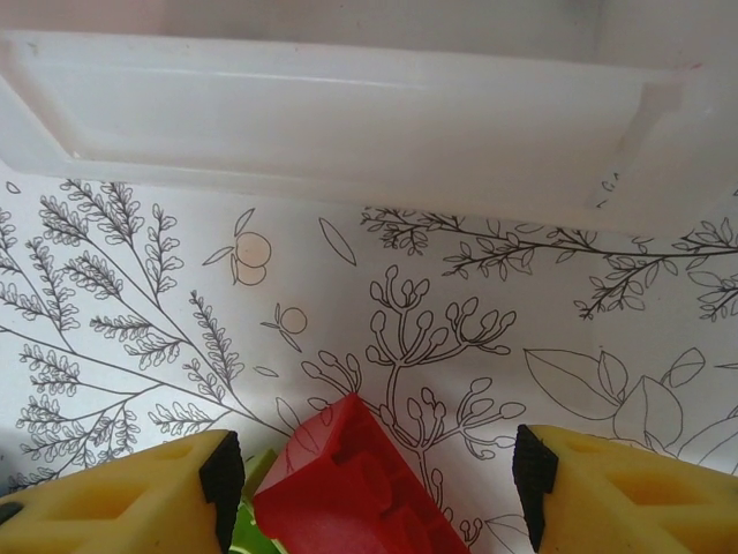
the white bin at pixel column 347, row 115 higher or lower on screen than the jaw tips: Higher
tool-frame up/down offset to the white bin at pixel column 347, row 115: Up by 6.5 cm
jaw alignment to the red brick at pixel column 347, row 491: Left by 0.6 cm, down by 0.1 cm
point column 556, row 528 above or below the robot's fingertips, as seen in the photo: Below
